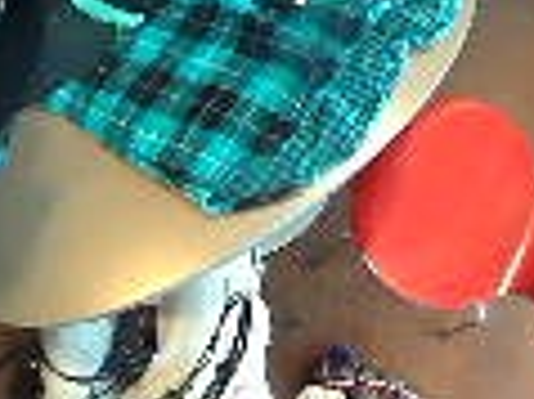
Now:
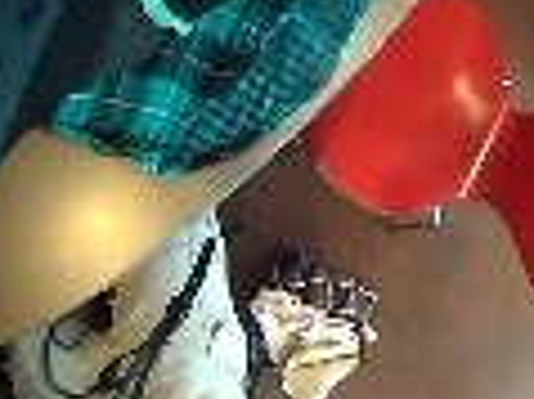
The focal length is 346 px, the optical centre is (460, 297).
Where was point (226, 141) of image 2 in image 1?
[268, 190]
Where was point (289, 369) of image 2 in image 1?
out of view
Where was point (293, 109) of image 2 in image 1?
[327, 171]
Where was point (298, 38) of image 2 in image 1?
[333, 113]
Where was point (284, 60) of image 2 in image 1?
[322, 130]
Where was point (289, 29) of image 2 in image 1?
[326, 105]
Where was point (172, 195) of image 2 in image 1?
[215, 231]
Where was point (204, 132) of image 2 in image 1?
[250, 181]
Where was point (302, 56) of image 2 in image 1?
[337, 127]
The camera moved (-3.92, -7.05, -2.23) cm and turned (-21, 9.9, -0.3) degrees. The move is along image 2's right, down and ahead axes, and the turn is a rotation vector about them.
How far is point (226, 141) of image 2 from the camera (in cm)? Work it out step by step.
In image 1: (268, 190)
Lens distortion: too large to triangulate
Depth ~ 22.5 cm
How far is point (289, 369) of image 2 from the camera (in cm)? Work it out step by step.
In image 1: out of view, so can't triangulate
Depth ~ 102.0 cm
